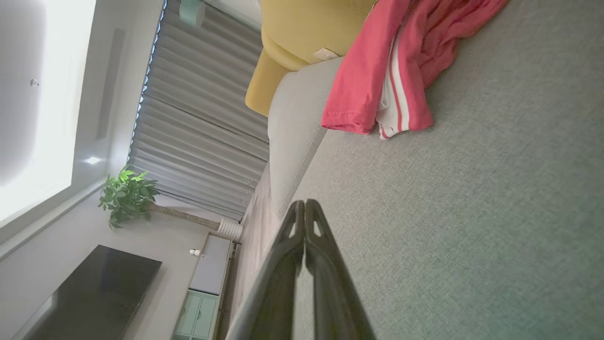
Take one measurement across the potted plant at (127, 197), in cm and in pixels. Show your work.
Actual size ≈ 79.0 cm
Endpoints: (117, 228), (136, 173)
Apparent size = √((136 − 117)² + (228 − 173)²) = 58 px
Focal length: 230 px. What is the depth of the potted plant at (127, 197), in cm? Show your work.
Depth = focal length × actual size ÷ apparent size = 230 × 79.0 ÷ 58 = 313.3 cm
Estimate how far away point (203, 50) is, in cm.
325.7
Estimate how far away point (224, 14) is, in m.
3.12
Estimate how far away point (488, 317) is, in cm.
11.7
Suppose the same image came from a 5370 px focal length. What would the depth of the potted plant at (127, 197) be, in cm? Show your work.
Depth = focal length × actual size ÷ apparent size = 5370 × 79.0 ÷ 58 = 7314.3 cm
